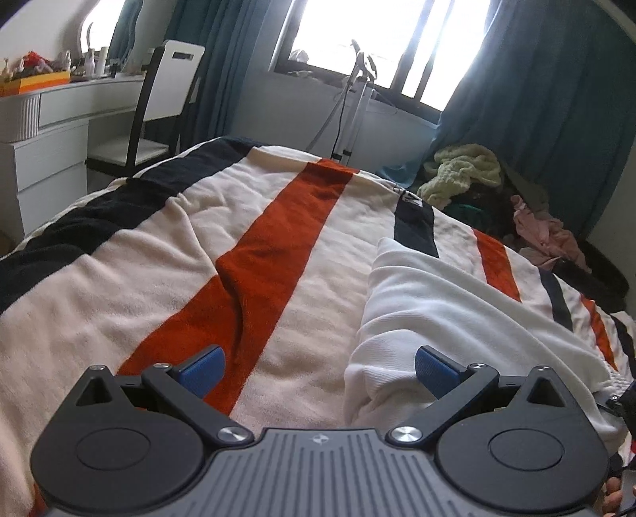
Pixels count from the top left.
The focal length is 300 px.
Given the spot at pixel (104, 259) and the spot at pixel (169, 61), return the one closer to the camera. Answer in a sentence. It looks like the spot at pixel (104, 259) is nearer.
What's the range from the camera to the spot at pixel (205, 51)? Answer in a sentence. The spot at pixel (205, 51) sits about 128.4 centimeters away.
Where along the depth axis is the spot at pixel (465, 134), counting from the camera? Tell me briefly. Somewhere near 137.1 centimeters.
